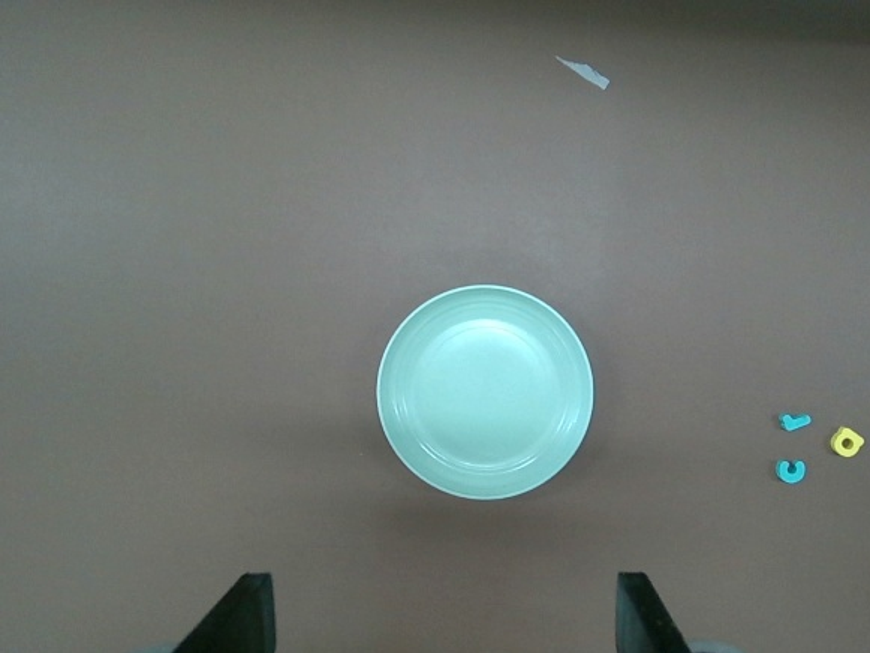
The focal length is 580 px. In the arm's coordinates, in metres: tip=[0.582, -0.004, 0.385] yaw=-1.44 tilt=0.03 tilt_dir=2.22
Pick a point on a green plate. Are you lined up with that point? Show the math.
Green plate: pixel (484, 385)
Going straight down, the gripper lands at: (484, 389)
Offset right in the picture: about -0.001 m
Offset up in the picture: about 0.003 m
Picture right, in the arm's axes = (cos(yaw), sin(yaw)) = (cos(-1.44), sin(-1.44)) = (0.130, -0.991)
Picture up, in the arm's axes = (-sin(yaw), cos(yaw)) = (0.991, 0.130)
Move = offset right * picture right + offset up * picture up = -0.001 * (0.130, -0.991) + 0.003 * (0.991, 0.130) = (0.003, 0.001) m
Target = tip + move = (0.582, -0.004) + (0.003, 0.001) = (0.585, -0.003) m
Length of the move = sqrt(0.003^2 + 0.001^2) = 0.003 m
Lined up (within 0.02 m)? 0.003 < 0.02, so yes
